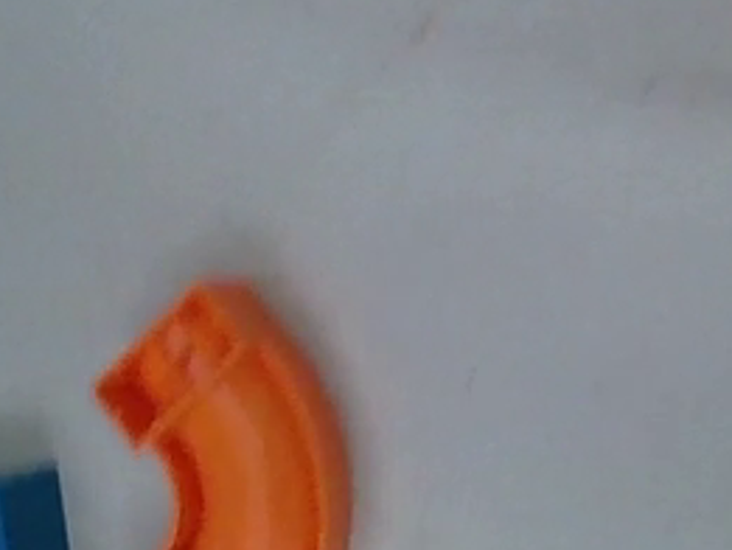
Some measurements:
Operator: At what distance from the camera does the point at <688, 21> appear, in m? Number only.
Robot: 0.190
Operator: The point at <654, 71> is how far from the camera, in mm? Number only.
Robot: 192
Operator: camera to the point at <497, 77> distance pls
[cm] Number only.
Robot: 20.2
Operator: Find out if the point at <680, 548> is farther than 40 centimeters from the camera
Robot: no
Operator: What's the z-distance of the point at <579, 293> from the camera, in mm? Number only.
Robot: 198
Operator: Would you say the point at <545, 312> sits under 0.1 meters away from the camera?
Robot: no
